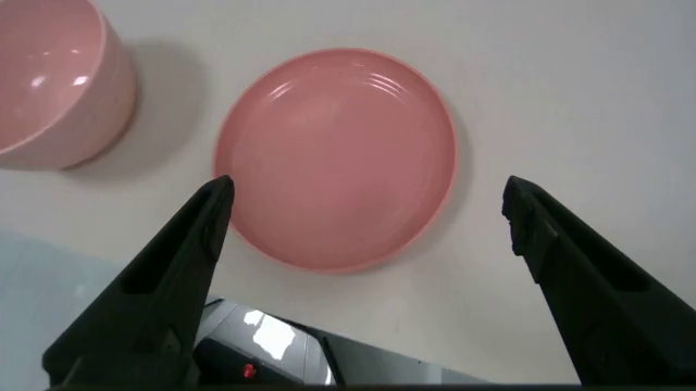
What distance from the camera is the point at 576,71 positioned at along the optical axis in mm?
254

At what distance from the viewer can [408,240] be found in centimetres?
22.3

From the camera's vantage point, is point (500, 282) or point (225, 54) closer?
point (500, 282)

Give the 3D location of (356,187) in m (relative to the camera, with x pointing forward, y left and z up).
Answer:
(0.252, -0.010, 0.006)

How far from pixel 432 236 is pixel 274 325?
118mm

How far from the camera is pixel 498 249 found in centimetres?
22.3

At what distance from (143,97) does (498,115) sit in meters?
0.293

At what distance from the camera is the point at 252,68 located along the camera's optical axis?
0.299 metres

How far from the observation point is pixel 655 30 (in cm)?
25.6

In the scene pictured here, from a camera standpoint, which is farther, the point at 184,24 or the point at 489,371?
the point at 184,24

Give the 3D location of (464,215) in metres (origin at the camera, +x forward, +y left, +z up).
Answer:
(0.233, -0.081, -0.013)

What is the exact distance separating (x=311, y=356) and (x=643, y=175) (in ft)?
0.797

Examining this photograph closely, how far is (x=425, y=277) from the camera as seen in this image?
224 mm

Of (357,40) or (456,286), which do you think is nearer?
(456,286)

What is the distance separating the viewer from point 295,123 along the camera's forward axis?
0.902 feet

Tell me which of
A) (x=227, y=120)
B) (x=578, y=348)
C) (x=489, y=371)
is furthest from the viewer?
(x=227, y=120)

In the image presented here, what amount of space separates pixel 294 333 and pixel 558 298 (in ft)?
0.563

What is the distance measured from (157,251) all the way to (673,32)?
1.176 ft

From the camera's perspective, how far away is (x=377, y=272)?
0.754 feet

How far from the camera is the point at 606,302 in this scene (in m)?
0.073

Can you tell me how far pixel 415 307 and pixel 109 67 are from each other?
26.4 centimetres

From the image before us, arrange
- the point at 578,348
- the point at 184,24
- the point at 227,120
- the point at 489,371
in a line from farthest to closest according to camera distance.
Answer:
the point at 184,24, the point at 227,120, the point at 489,371, the point at 578,348

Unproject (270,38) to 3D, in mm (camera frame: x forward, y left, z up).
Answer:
(307, 63, 138)
